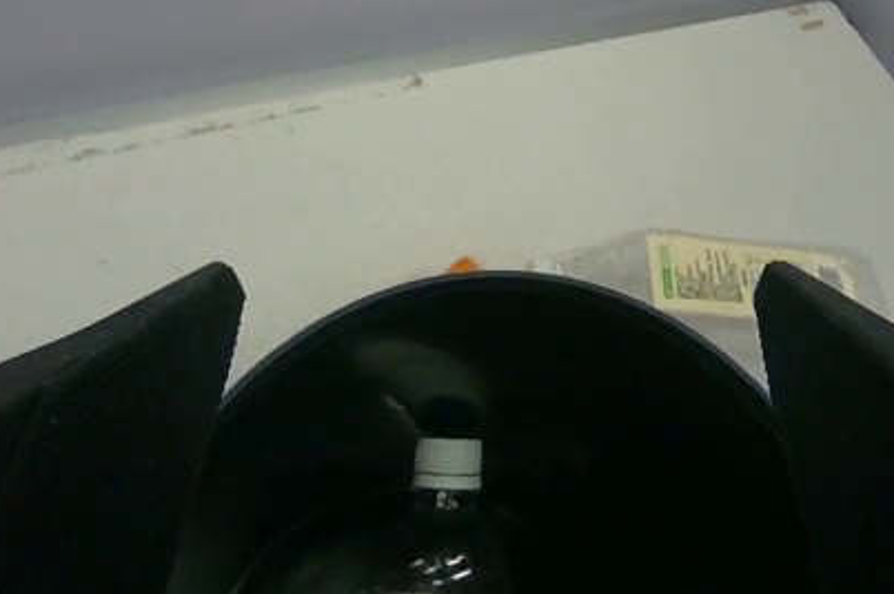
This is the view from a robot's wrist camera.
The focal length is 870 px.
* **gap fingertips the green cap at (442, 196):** Not visible.
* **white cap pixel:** (449, 464)
